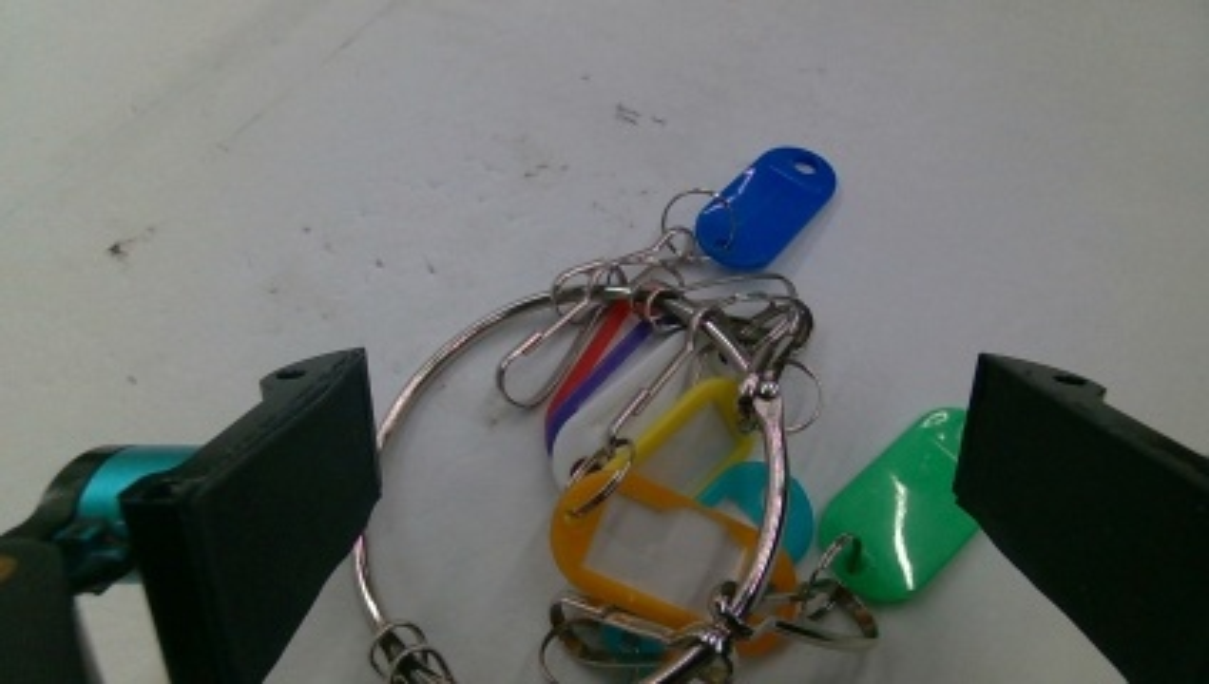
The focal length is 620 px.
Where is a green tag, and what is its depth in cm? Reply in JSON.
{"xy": [896, 508], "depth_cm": 11.9}
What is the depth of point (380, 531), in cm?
12.8
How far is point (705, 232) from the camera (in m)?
0.150
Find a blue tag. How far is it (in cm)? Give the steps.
Position in the image: (748, 223)
Endpoints: (735, 176), (794, 235)
Span in the image = sqrt((794 - 735)^2 + (235 - 176)^2) = 83 px
True span ≈ 2.1 cm
Distance = focal length * true span / span in the image = 620 * 2.1 / 83 = 15.7 cm
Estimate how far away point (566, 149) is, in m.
0.177
